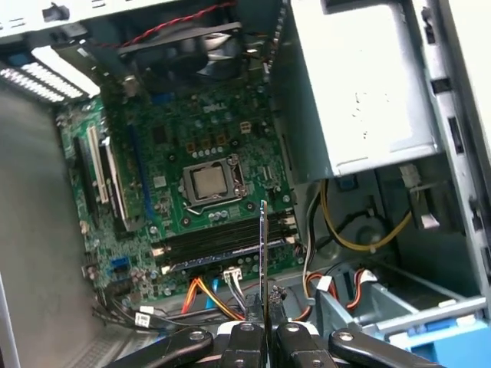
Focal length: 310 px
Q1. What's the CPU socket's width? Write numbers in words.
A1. sixty-eight millimetres

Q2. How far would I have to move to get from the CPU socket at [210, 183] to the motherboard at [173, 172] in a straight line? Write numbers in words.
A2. forty-six millimetres

